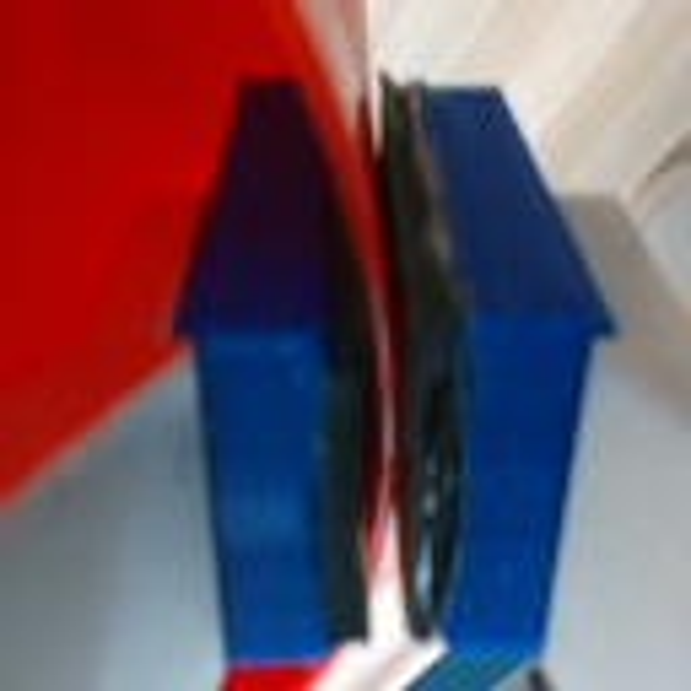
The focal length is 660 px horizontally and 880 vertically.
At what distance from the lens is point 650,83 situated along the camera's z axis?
1.240 feet

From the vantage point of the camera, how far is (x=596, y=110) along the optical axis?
384 mm

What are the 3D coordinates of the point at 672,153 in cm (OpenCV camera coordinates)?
(19.4, -8.5, 40.1)

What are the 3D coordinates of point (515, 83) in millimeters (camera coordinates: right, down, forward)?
(94, -109, 374)

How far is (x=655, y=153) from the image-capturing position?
0.400 meters

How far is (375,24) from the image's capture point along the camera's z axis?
0.354 metres

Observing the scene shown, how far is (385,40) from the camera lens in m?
0.358

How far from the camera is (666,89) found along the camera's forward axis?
0.380m

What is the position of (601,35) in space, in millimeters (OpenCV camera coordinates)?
(138, -125, 363)

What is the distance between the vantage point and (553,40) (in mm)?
363

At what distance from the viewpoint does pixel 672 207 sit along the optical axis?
41.8cm

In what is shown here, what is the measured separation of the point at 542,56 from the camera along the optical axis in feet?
1.205
